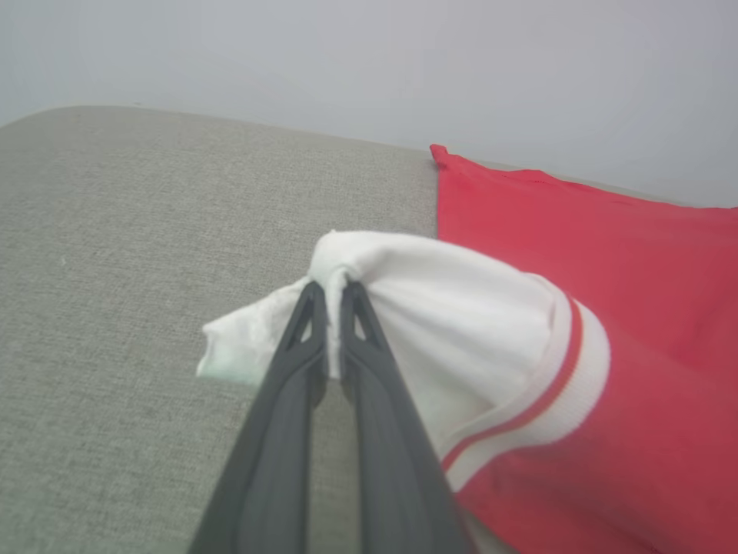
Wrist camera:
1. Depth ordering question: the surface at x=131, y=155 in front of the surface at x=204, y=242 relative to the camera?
No.
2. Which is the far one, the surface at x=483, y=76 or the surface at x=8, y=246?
surface at x=483, y=76
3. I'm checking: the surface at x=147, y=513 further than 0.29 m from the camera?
No.
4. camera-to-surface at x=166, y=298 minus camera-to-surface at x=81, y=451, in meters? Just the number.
0.054
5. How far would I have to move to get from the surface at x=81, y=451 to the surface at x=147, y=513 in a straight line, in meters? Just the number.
0.036
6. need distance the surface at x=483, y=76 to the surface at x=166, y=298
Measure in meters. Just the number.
0.490
